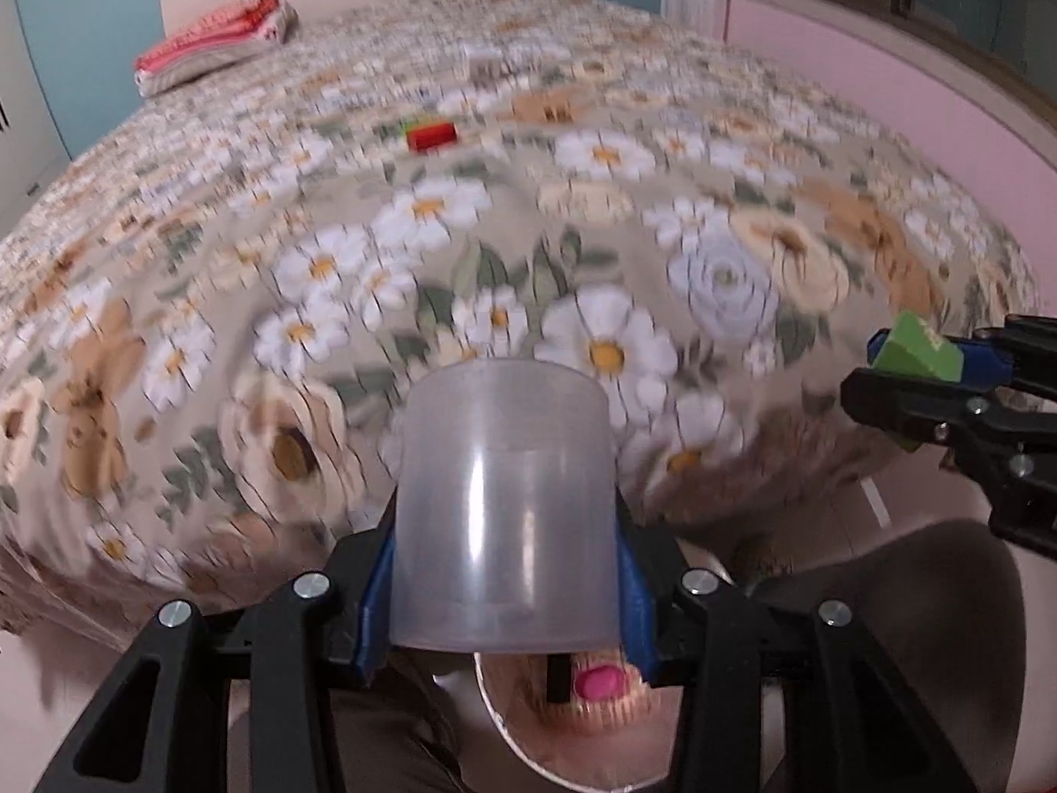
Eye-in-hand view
Q1. Of the translucent plastic cup and the small white box, which sits deeper in the scene?
A1. The small white box.

Q2. From this photo, how wide is the translucent plastic cup? No need to be exact.
A2. 2 inches.

Q3. Measure the small white box at (484, 61) to the translucent plastic cup at (507, 493), straight line. No need to be exact.
A3. 23 inches.

